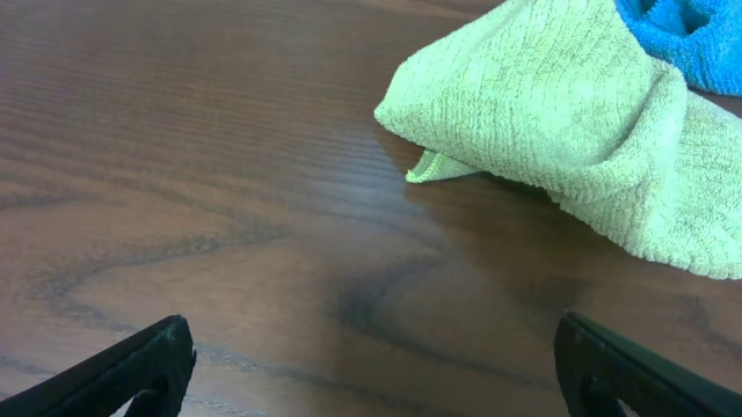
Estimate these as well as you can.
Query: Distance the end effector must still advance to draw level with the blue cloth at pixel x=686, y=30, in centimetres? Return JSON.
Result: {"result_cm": 19.9}
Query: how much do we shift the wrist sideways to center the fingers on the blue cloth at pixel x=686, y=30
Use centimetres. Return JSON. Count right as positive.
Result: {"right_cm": 20.7}
